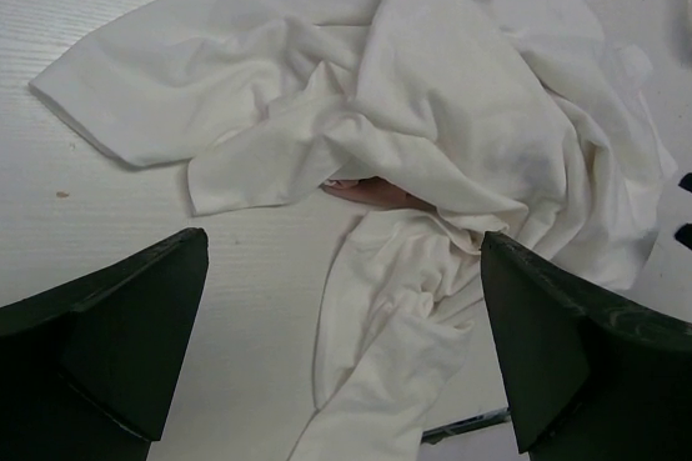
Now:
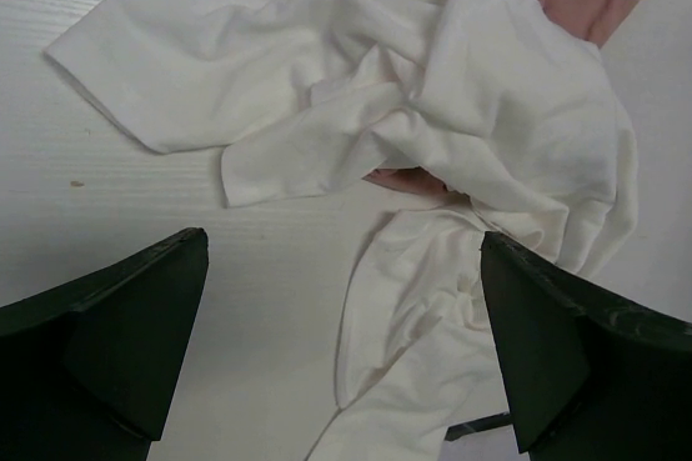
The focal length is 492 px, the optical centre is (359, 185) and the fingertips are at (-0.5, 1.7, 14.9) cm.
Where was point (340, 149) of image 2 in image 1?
[297, 157]
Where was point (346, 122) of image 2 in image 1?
[301, 132]
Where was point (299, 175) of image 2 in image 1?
[260, 183]
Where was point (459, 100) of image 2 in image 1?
[391, 98]
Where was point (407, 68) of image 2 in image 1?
[346, 76]
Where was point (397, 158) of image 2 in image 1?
[351, 163]
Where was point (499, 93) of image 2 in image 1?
[426, 91]
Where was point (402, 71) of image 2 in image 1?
[343, 80]
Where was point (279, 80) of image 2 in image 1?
[242, 100]
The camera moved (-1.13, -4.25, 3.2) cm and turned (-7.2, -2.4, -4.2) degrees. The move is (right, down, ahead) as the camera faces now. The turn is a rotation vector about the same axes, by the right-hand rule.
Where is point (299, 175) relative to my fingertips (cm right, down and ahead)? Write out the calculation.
Match in image 1: (260, 183)
Lens distortion: small
With the camera's turn undone = (260, 183) rotated by (7.2, 2.4, 4.2) degrees = (283, 115)
Parallax in y = 115 - 175 = -60 px
Pixels from centre = 115 - 185 = -70 px
Depth = (focal length × move down - pixels from centre × move ahead) / parallax = (492 × (-4.25) - (-70) × 3.2) / (-60) = (-2091 - (-224)) / (-60) = -1867 / (-60) = 31.1 cm
Right of the camera = (x - centre x) × depth / focal length = (299 - 359) × 31.1 / 492 = -3.8 cm
Down from the camera = (y - centre y) × depth / focal length = (175 - 185) × 31.1 / 492 = -0.6 cm
Offset = (right, down, depth) - fingertips = (-3.8, -0.6, 31.1) - (-0.5, 1.7, 14.9) = (-3.3, -2.3, 16.2) cm
Between the fingers? no
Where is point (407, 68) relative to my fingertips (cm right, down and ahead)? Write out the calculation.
Match in image 1: (346, 76)
Lens distortion: small
With the camera's turn undone = (346, 76) rotated by (7.2, 2.4, 4.2) degrees = (377, 9)
Parallax in y = 9 - 68 = -59 px
Pixels from centre = 9 - 185 = -176 px
Depth = (focal length × move down - pixels from centre × move ahead) / parallax = (492 × (-4.25) - (-176) × 3.2) / (-59) = (-2091 - (-563.2)) / (-59) = -1527.8 / (-59) = 25.9 cm
Right of the camera = (x - centre x) × depth / focal length = (407 - 359) × 25.9 / 492 = 2.5 cm
Down from the camera = (y - centre y) × depth / focal length = (68 - 185) × 25.9 / 492 = -6.2 cm
Offset = (right, down, depth) - fingertips = (2.5, -6.2, 25.9) - (-0.5, 1.7, 14.9) = (3.0, -7.9, 11.0) cm
Between the fingers? no
